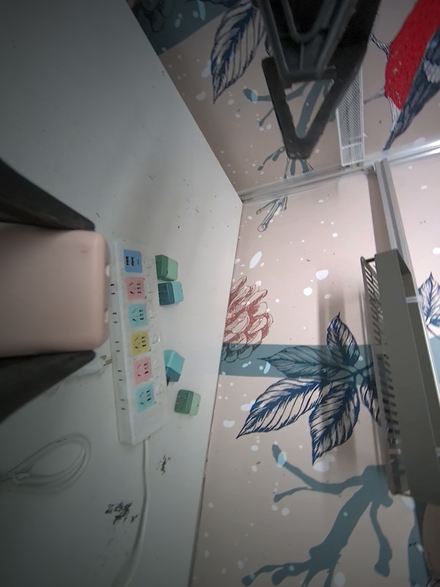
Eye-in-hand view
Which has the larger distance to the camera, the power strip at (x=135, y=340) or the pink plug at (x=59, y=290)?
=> the power strip
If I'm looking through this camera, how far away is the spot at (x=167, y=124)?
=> 54.1 cm
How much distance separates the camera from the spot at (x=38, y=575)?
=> 27.3 cm
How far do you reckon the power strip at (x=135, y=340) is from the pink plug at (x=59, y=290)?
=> 31.6 cm
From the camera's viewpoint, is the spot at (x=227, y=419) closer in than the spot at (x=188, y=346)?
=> no
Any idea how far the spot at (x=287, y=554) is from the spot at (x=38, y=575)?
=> 40.4 cm
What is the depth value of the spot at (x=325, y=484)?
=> 49.0 cm
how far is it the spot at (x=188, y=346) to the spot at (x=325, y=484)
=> 37.2 cm
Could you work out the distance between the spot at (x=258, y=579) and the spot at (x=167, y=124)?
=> 92.6 cm
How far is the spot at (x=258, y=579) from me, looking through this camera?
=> 46.7 cm
